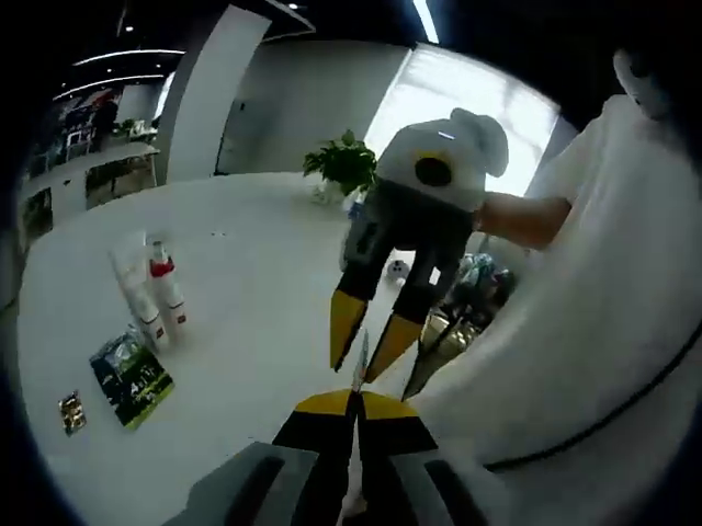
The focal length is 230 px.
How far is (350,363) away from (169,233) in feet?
1.892

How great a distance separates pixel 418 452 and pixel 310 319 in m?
0.397

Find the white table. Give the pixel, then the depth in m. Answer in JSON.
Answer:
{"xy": [259, 274], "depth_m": 0.486}

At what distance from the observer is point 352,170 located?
94.8 centimetres

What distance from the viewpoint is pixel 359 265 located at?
0.160 m

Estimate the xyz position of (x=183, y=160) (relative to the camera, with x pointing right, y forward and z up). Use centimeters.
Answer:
(-191.4, 171.7, 137.0)

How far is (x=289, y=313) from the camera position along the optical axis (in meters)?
0.431

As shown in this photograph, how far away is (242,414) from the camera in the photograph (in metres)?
0.247

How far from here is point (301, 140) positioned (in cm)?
227.6

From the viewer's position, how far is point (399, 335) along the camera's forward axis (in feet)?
0.481

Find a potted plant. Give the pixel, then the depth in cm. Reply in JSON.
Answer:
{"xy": [344, 164], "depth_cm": 93.7}

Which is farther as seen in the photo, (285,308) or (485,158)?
(285,308)

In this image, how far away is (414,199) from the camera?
0.163m

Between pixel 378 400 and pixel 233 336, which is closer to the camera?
pixel 378 400

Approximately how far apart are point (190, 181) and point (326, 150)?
2.187 feet

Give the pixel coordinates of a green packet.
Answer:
(132, 378)

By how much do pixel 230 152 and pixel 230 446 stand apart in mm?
3592

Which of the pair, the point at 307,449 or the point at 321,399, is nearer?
the point at 307,449

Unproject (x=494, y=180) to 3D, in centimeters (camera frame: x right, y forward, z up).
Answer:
(135.4, 185.3, 105.1)

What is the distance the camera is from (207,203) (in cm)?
67.3
